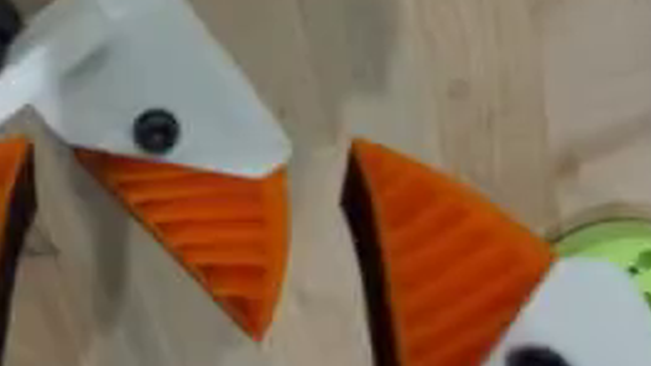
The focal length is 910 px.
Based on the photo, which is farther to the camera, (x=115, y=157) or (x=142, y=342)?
(x=142, y=342)

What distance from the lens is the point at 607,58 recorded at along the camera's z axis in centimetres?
40.0

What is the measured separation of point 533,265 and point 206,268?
0.098 meters

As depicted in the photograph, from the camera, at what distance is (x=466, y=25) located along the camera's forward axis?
0.382 meters

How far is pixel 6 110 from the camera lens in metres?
0.180

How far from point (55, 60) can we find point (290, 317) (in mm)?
272

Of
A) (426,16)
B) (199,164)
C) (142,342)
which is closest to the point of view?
(199,164)

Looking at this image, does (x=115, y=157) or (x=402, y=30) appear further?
(x=402, y=30)

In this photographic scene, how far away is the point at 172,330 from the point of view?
0.429 metres

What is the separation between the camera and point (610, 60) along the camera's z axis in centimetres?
40.0

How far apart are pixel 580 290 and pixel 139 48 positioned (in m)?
0.100

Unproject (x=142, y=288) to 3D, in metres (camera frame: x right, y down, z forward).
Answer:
(-0.085, 0.049, 0.416)

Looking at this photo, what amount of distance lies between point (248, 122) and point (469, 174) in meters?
0.224

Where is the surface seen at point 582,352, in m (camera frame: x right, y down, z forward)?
(0.034, 0.023, 0.134)

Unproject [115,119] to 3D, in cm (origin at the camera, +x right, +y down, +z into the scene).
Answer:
(-4.6, -1.4, 19.5)

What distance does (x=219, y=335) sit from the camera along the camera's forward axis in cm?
43.3

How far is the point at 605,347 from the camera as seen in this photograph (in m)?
0.136

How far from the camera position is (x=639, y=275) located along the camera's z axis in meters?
0.428

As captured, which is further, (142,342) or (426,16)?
(142,342)

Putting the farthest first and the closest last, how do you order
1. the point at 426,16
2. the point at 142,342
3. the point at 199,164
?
1. the point at 142,342
2. the point at 426,16
3. the point at 199,164

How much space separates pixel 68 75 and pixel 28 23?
0.054 feet

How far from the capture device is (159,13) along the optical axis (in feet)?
0.619

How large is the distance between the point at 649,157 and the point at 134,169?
0.922 ft
